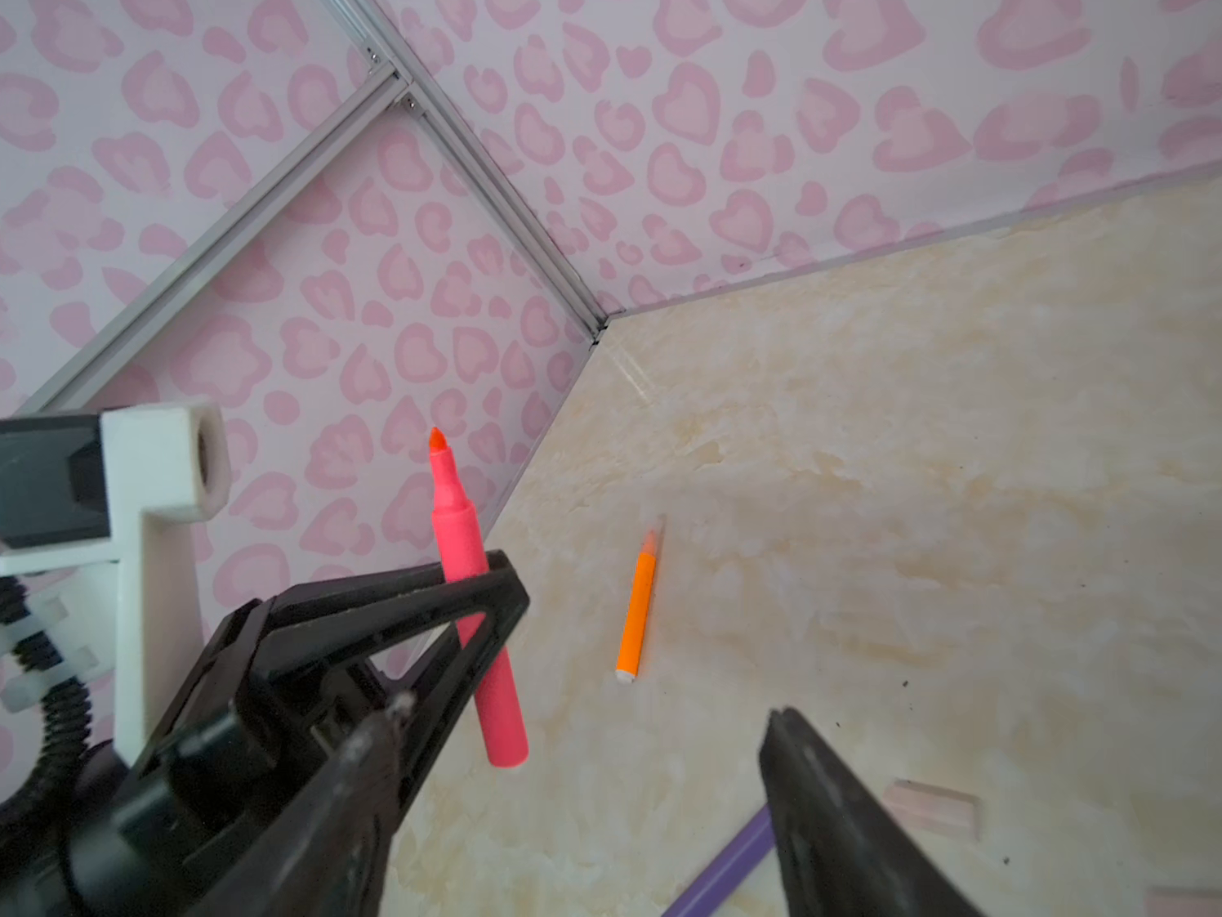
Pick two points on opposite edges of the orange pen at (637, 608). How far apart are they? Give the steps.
Actual size ≈ 11.9 cm
Edge pixels: (624, 683), (651, 531)
Size in the image = √((651 - 624)² + (683 - 531)²) = 154 px
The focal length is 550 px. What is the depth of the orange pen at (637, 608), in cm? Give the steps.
Depth = focal length × actual size / size in the image = 550 × 11.9 / 154 = 42.5 cm
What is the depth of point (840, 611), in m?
0.345
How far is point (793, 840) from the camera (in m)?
0.081
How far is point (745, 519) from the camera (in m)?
0.435
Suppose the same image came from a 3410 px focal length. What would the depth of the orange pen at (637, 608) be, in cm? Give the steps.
Depth = focal length × actual size / size in the image = 3410 × 11.9 / 154 = 263.5 cm
